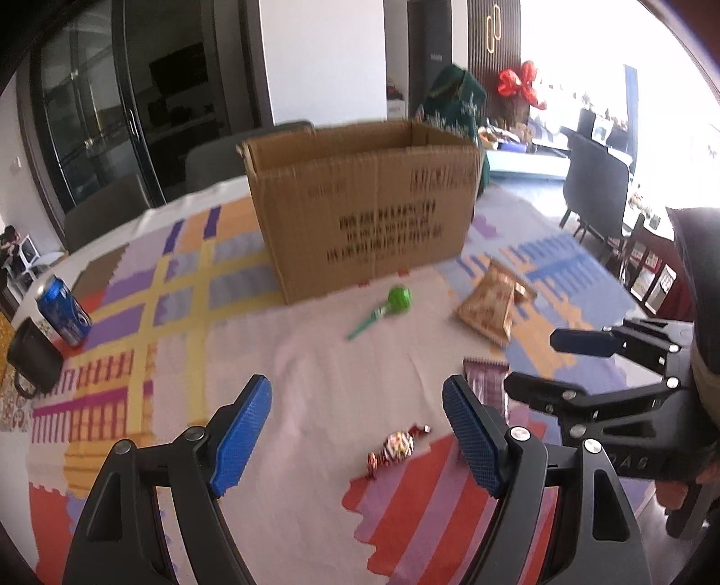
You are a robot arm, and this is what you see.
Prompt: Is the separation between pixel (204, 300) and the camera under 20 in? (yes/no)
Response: yes

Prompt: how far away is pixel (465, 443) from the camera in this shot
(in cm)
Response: roughly 8.6 cm

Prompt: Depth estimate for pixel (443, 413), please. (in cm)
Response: roughly 20.8 cm

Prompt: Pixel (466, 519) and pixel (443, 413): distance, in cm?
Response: roughly 9.3 cm

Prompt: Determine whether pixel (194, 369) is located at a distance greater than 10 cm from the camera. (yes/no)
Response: yes

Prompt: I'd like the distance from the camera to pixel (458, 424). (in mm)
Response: roughly 95 mm

